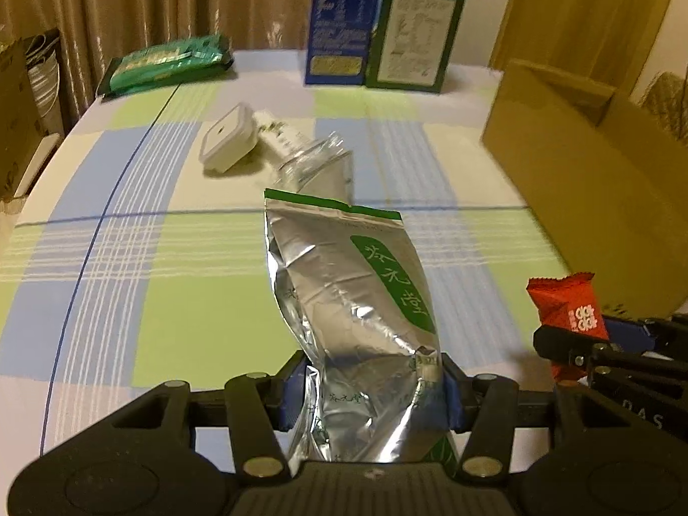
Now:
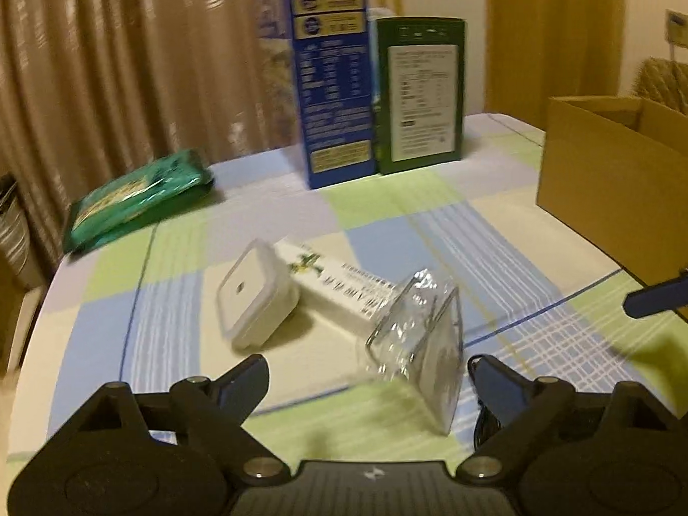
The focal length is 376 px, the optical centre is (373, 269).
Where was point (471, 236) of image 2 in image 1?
[409, 146]
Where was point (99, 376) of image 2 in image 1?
[103, 179]
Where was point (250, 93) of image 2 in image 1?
[296, 0]
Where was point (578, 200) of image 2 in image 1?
[508, 144]
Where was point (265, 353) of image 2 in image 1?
[223, 178]
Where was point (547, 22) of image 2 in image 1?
[572, 9]
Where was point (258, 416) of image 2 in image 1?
[203, 212]
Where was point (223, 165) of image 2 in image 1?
[245, 53]
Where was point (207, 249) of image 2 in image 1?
[210, 109]
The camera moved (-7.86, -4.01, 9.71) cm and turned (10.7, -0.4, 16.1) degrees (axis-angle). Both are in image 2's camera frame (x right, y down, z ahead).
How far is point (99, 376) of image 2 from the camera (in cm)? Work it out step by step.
Same point in image 1: (103, 179)
Lens distortion: too large to triangulate
Depth ≈ 22.7 cm
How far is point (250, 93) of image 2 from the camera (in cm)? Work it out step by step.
Same point in image 1: (296, 0)
Lens distortion: too large to triangulate
Depth ≈ 114.9 cm
